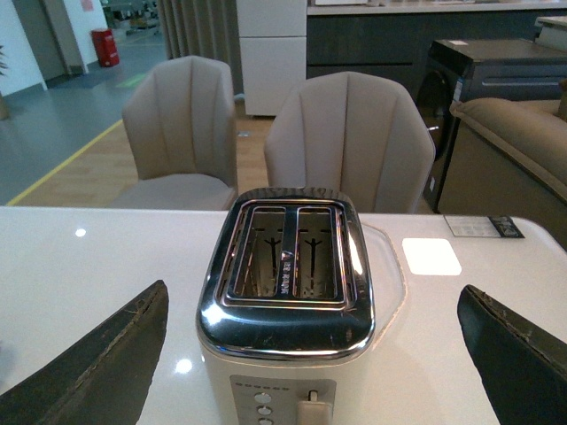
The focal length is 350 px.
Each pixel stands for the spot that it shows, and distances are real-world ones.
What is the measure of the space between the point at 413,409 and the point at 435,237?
1.181 feet

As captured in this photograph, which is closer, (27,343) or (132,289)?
(27,343)

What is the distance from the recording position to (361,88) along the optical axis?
107.0 cm

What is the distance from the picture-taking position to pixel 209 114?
1.378 meters

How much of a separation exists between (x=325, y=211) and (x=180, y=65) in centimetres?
120.7

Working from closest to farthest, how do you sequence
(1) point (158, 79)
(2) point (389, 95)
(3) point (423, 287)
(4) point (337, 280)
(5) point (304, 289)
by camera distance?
(4) point (337, 280) → (5) point (304, 289) → (3) point (423, 287) → (2) point (389, 95) → (1) point (158, 79)

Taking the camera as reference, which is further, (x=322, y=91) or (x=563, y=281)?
(x=322, y=91)

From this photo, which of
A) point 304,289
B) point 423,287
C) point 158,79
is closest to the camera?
point 304,289

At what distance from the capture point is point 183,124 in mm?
1435

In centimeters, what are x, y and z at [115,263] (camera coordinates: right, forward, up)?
(-30.5, 63.8, -8.5)

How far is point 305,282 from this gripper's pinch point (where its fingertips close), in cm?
38.1

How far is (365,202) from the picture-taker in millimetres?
1201

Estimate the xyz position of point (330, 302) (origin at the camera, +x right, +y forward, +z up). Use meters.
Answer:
(0.039, 0.301, -0.073)

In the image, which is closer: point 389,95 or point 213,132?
point 389,95

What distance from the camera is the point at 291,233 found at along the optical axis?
38.6 cm

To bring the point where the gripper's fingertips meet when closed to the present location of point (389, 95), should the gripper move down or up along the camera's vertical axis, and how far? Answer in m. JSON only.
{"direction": "up", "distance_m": 0.387}

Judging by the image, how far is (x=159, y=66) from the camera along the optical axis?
4.569ft

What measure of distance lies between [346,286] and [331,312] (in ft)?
0.115

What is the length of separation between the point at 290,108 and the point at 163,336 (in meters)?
1.028

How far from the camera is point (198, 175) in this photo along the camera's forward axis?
1.519 m

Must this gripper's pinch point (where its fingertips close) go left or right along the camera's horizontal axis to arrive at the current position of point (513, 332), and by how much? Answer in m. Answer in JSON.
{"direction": "right", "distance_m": 0.044}

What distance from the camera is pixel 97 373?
67 millimetres

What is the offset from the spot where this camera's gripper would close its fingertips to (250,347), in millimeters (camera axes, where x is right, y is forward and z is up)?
(-34, 171, -78)

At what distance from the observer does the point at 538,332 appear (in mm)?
78

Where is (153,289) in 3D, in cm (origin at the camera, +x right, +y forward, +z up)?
(-3.4, 9.3, -1.9)

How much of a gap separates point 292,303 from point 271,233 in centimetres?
15.6

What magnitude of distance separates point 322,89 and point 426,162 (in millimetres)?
377
